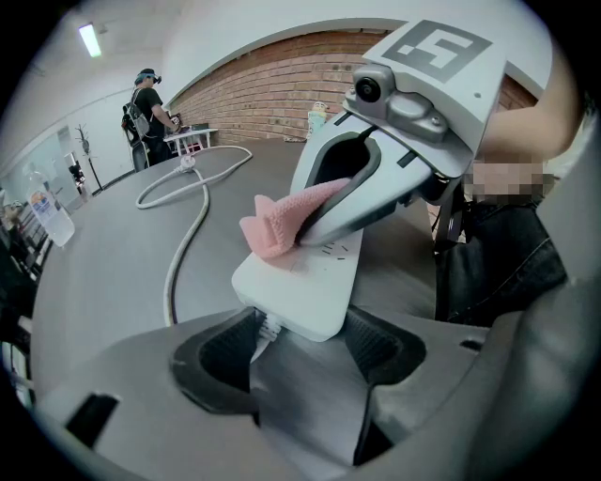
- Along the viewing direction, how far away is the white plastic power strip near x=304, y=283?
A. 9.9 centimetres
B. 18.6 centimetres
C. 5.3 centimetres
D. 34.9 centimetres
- A.
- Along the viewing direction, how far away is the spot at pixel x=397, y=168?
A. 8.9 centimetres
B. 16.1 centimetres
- A.
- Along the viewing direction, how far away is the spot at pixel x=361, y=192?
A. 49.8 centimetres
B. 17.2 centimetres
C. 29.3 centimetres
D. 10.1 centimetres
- D.
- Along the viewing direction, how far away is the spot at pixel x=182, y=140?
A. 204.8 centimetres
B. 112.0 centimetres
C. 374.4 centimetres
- B.
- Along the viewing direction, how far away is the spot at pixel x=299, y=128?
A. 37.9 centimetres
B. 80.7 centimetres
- B.
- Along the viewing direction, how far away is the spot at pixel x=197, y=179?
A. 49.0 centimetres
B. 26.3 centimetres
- B.
